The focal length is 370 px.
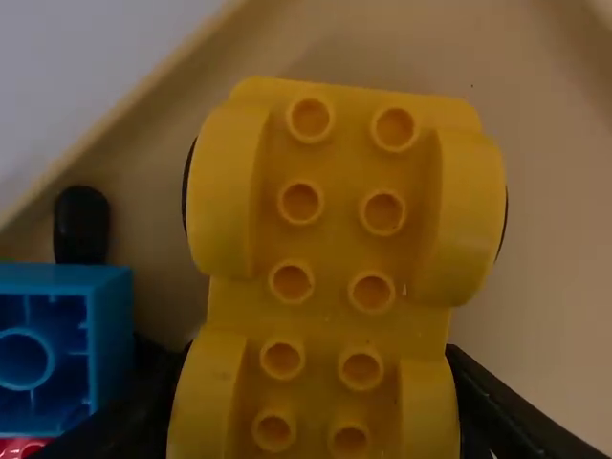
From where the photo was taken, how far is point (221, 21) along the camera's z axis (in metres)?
0.090

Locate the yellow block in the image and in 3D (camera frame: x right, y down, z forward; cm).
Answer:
(332, 251), at (0.3, 0.3, 7.2)

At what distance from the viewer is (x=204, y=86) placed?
0.305 ft

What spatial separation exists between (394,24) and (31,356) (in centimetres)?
11.1

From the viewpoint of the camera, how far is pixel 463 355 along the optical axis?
0.085m

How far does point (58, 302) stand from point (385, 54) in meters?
0.093

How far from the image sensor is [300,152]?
70 millimetres

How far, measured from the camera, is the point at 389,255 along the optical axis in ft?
0.235

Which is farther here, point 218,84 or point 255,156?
point 218,84

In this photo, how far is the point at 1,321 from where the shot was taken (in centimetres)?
7.6

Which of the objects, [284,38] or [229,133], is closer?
[229,133]

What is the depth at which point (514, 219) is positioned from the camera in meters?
0.095

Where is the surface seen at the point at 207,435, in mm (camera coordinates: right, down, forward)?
(-19, 36, 65)

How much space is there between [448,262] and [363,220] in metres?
0.017

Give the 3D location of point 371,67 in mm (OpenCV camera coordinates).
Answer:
(14, -41, 92)

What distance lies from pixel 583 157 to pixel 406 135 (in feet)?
0.179

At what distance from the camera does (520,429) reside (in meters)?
0.057
